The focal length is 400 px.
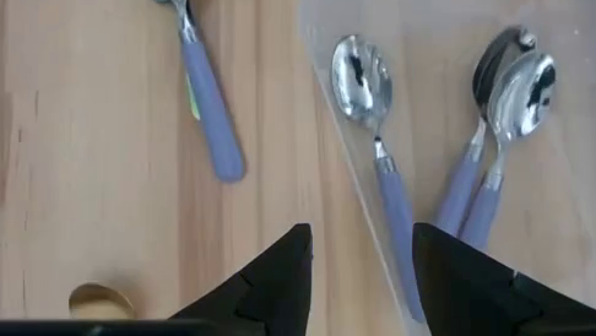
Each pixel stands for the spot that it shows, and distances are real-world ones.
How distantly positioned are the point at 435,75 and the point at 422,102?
0.019 metres

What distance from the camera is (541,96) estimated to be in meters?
0.212

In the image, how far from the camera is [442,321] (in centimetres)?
8.4

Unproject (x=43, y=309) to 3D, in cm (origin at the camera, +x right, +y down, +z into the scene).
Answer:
(-15.4, 8.6, 25.2)

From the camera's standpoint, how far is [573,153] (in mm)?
226

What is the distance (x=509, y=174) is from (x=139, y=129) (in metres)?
0.230

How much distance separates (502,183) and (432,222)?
1.94 inches

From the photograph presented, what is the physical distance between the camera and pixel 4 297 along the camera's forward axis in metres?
0.255

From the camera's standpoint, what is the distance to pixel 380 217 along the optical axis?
236 millimetres

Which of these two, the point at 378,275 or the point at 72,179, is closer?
the point at 378,275

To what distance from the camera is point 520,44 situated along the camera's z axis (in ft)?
0.693

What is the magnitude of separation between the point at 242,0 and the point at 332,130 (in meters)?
0.102

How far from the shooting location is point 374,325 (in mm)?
231

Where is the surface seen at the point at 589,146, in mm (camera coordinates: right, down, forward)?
(178, -13, 226)

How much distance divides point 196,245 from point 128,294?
0.051 metres

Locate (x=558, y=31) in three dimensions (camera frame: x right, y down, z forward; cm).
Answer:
(16.4, -8.6, 23.4)

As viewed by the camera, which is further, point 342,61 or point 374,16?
point 374,16

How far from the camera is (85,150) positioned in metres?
0.258

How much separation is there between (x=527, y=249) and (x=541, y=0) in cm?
15.6

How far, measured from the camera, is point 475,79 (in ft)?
0.728

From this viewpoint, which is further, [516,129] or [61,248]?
[61,248]
